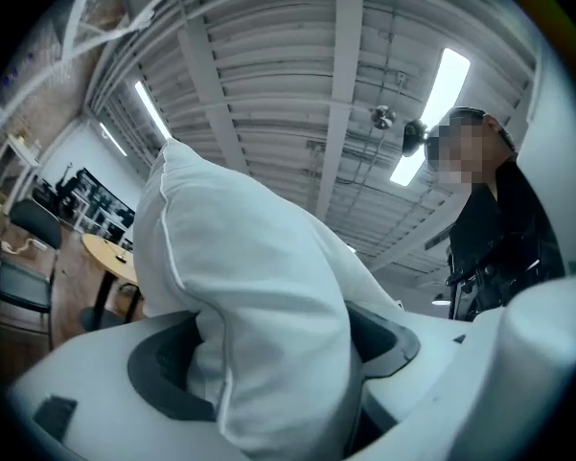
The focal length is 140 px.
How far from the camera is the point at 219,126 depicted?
1725mm

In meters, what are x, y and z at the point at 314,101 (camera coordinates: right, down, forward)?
(0.240, -1.144, 1.018)

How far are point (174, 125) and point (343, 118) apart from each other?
319.9 centimetres

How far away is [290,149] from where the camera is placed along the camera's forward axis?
6.637 feet

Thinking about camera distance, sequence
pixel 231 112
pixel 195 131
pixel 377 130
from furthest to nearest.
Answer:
1. pixel 195 131
2. pixel 231 112
3. pixel 377 130

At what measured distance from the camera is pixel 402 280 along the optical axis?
3.943 meters

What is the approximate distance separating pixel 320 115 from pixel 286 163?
3.231 feet

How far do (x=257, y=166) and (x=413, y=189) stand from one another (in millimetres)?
2645

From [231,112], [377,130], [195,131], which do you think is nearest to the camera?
[377,130]

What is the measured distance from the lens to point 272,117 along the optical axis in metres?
1.643

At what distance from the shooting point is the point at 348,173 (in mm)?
2022

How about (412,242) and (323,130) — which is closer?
(323,130)

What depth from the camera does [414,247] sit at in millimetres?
2349

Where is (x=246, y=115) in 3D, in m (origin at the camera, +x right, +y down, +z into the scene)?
(-0.580, -1.640, 1.700)

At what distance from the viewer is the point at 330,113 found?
110.7cm

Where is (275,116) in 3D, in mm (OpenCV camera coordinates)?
(-159, -1504, 1615)

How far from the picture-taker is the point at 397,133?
4.037ft

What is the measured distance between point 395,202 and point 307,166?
158.2 centimetres

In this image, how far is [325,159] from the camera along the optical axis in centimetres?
158.1

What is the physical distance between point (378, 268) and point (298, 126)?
4.026 m

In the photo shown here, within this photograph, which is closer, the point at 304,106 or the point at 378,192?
the point at 304,106

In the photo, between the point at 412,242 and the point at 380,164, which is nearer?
the point at 380,164

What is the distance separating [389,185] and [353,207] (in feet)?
2.695
